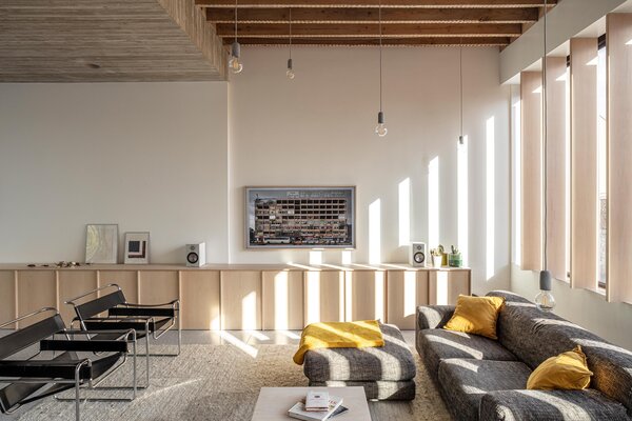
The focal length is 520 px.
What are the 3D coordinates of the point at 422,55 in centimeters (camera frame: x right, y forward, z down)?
(141, 691, -205)

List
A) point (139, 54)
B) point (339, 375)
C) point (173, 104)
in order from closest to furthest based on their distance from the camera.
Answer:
point (339, 375)
point (139, 54)
point (173, 104)

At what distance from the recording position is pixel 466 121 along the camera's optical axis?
273 inches

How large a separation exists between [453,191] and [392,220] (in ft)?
2.96

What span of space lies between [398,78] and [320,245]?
2.44 m

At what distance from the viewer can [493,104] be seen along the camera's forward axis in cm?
694

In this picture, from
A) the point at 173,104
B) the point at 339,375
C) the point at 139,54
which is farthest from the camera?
the point at 173,104

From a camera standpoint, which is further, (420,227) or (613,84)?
(420,227)

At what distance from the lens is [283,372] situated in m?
4.86

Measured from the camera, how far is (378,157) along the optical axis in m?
6.92

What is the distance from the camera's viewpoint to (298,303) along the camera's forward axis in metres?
6.39

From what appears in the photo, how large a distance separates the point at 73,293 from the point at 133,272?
787 millimetres

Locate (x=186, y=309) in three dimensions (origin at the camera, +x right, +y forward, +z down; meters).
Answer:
(-1.58, 6.42, 1.22)

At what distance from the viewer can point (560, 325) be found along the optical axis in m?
3.83

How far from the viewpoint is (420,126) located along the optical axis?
6926 millimetres

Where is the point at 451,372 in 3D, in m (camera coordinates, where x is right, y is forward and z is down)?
(0.95, 3.69, 1.14)

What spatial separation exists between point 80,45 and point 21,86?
7.62 ft

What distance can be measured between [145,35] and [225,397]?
10.9ft

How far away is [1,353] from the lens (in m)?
3.68

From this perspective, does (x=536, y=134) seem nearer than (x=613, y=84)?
No

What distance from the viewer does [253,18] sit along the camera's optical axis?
5750 millimetres

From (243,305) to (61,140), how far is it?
10.7 ft

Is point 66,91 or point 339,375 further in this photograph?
point 66,91
